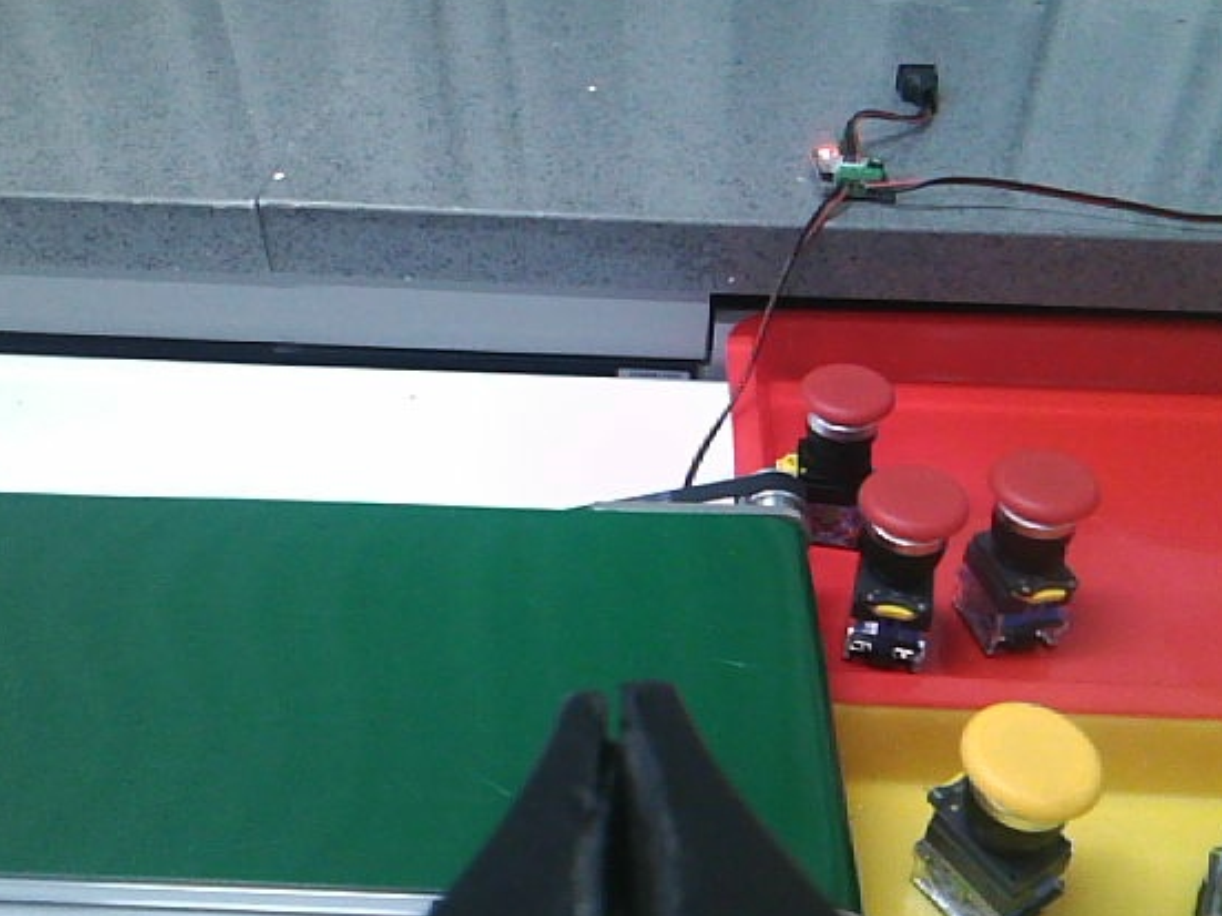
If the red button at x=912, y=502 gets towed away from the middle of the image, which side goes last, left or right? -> left
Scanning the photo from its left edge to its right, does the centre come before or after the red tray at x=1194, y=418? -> before
